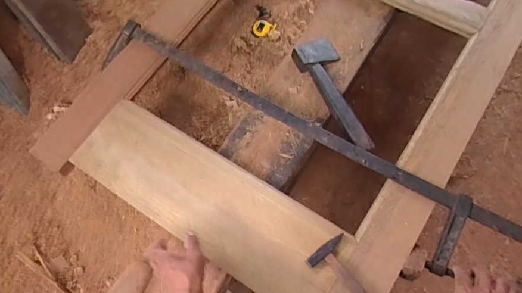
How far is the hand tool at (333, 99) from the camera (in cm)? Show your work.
Edges: (300, 44), (374, 148)
Real span across the line of sight ≈ 30.5 cm
Span in pixels = √((374 − 300)² + (148 − 44)²) = 128 px
Focal length ≈ 330 px
Depth = focal length × real span / span in pixels = 330 × 30.5 / 128 = 78.6 cm
